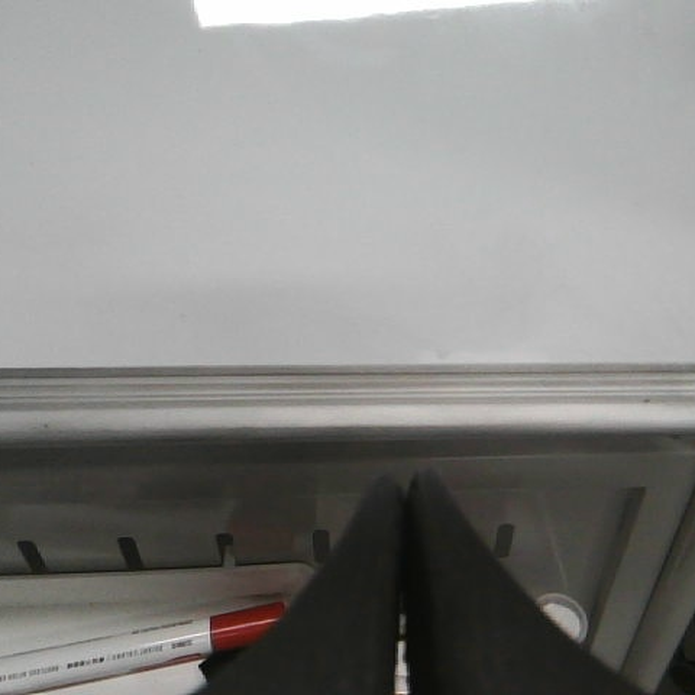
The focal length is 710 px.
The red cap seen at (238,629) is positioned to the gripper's left.
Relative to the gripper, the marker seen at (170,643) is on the left.
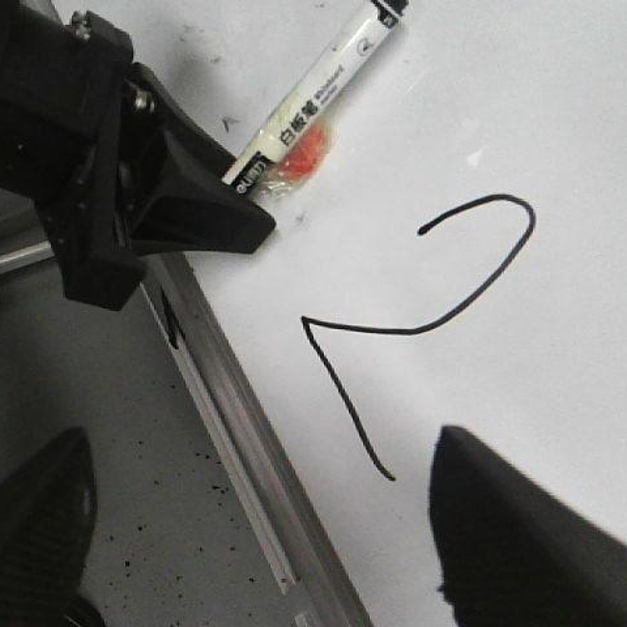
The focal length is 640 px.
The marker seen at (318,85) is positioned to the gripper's right.
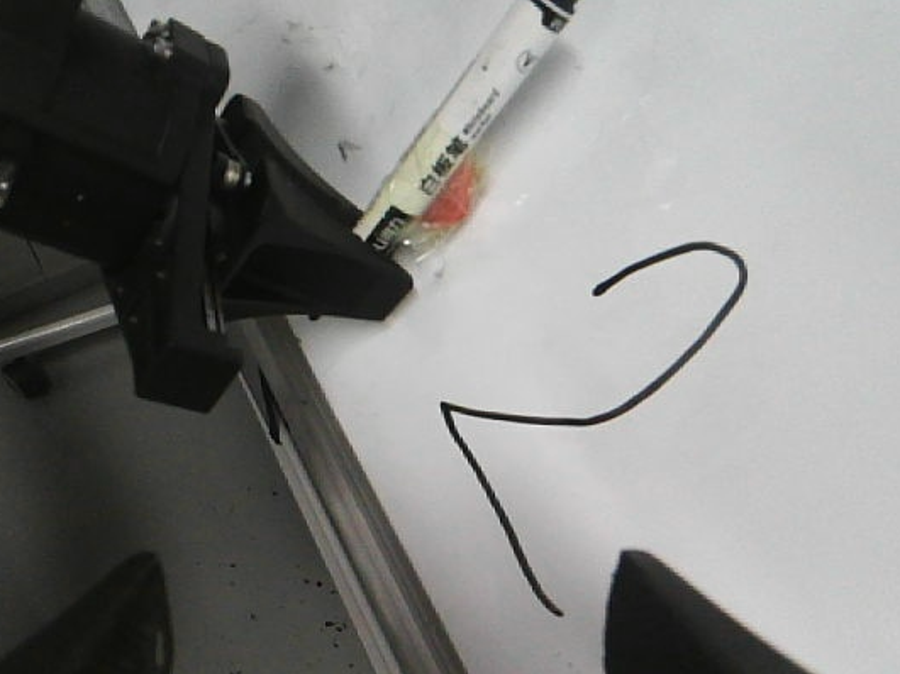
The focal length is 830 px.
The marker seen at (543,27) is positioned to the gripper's right.
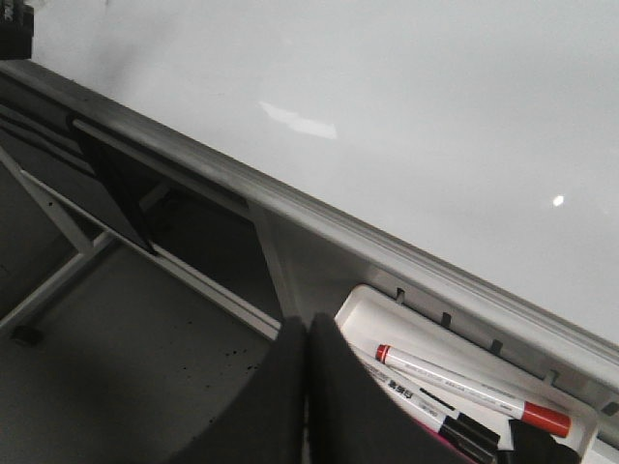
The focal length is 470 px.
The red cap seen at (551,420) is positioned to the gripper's right.
